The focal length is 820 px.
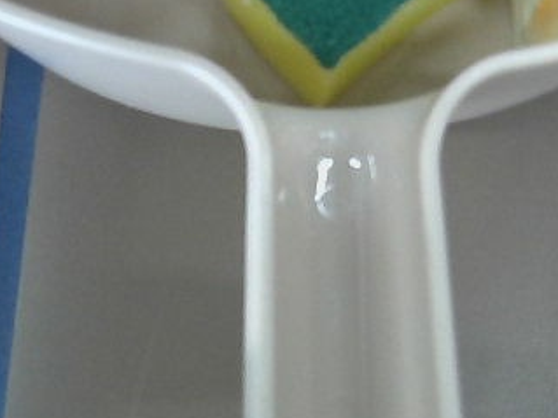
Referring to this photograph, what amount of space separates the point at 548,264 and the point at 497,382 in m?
0.034

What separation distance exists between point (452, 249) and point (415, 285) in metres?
0.089

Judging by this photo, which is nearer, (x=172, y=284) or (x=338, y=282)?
(x=338, y=282)

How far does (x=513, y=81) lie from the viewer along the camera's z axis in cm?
14.6

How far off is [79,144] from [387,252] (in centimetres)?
11.1

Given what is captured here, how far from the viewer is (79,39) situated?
0.132 meters

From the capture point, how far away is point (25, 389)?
0.694 ft

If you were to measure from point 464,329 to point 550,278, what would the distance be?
2.6 centimetres

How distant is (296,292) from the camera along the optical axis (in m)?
0.132

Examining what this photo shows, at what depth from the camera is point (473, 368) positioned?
0.213 m

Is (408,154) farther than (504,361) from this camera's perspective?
No

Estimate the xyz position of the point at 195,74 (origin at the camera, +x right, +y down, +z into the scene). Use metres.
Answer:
(-0.013, -0.021, 0.133)

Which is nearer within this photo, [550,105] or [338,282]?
[338,282]

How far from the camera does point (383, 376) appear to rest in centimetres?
12.8

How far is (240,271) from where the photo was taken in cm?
21.4

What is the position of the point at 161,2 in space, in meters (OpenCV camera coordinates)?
(-0.028, -0.050, 0.204)

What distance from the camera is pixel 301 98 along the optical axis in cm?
19.7

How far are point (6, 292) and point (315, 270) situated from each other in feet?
0.365

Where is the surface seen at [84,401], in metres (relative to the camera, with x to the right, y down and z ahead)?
(-0.051, 0.051, 0.211)

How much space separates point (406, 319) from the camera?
0.422ft
